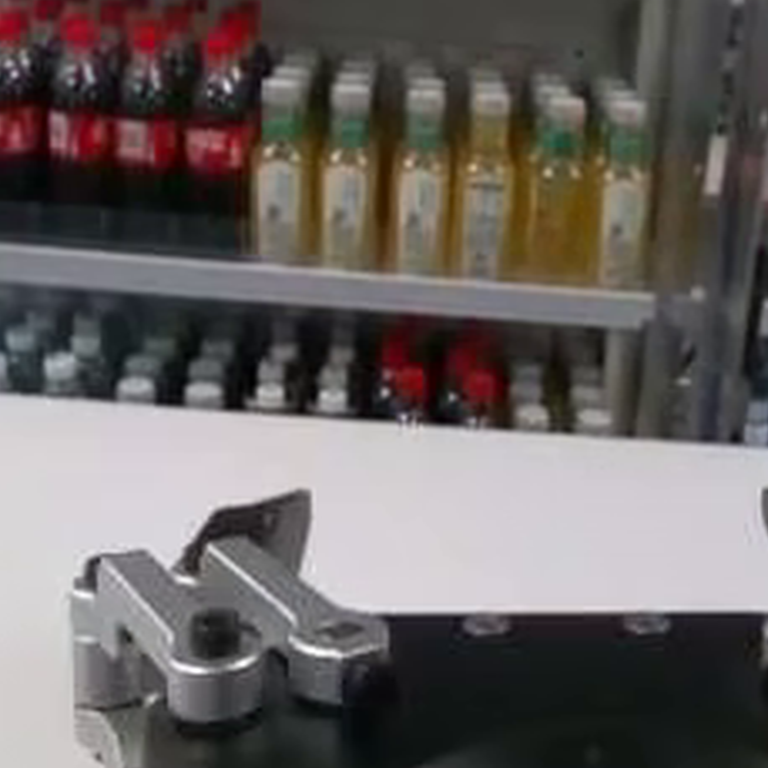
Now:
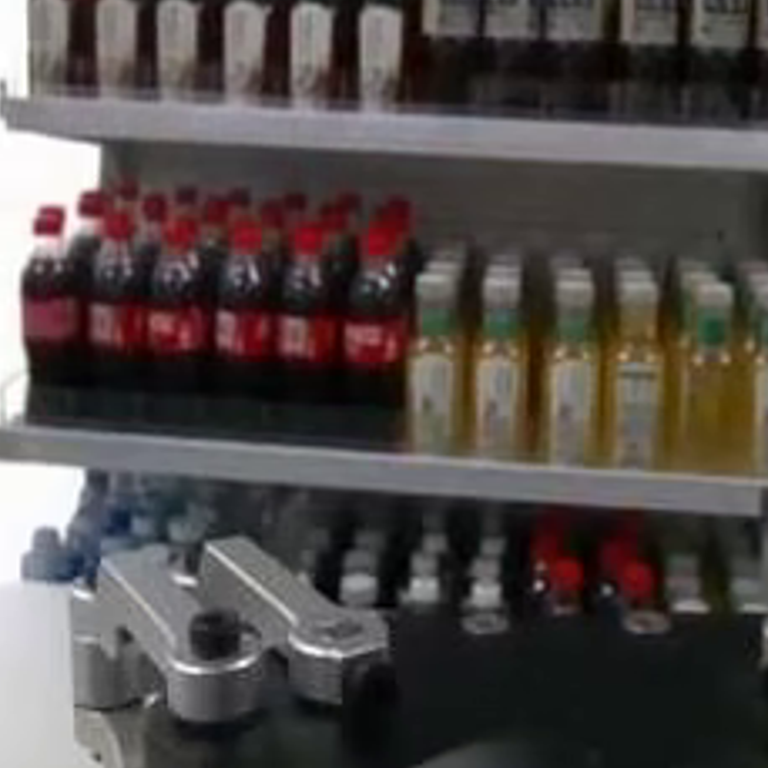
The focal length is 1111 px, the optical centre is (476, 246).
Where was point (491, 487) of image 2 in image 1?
[340, 297]
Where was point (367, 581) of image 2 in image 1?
[212, 390]
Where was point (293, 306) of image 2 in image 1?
[132, 109]
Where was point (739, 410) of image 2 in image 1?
[586, 224]
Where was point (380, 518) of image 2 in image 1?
[227, 326]
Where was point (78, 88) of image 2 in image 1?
out of view
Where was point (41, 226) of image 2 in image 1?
out of view
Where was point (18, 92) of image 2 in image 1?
out of view
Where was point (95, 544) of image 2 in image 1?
out of view
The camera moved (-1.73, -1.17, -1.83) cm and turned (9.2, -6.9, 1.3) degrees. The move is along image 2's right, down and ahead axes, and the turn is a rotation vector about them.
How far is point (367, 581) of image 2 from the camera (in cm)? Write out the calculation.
In image 1: (212, 390)
Lens distortion: small
With the camera's turn undone = (212, 390) rotated by (-9.2, 6.9, -1.3) degrees = (349, 577)
Parallax in x = 349 - 367 = -18 px
Pixels from centre = 349 - 476 = -127 px
Depth = (focal length × move right - pixels from centre × move ahead) / parallax = (1111 × (-1.73) - (-127) × (-1.83)) / (-18) = (-1922.03 - 232.41) / (-18) = -2154.44 / (-18) = 119.7 cm
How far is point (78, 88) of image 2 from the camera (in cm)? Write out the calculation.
In image 1: out of view, so can't triangulate
Depth by eye ≈ 121.6 cm
